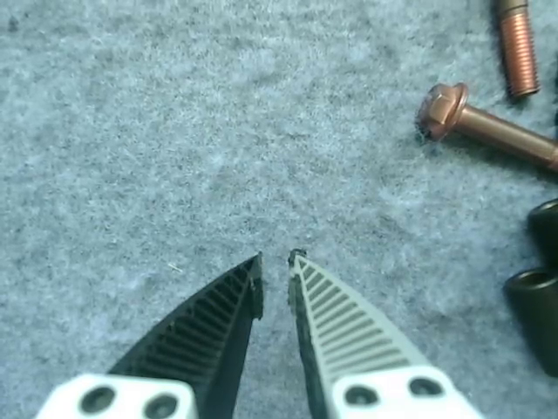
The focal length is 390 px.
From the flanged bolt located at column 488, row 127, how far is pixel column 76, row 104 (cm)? 16
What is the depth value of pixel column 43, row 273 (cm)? 16
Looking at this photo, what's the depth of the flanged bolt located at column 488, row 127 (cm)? 14
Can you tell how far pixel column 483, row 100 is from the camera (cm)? 15
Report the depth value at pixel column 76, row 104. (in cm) 16
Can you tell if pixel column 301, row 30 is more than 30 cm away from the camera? No
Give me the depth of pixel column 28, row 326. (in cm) 16
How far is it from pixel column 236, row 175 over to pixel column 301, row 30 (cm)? 6
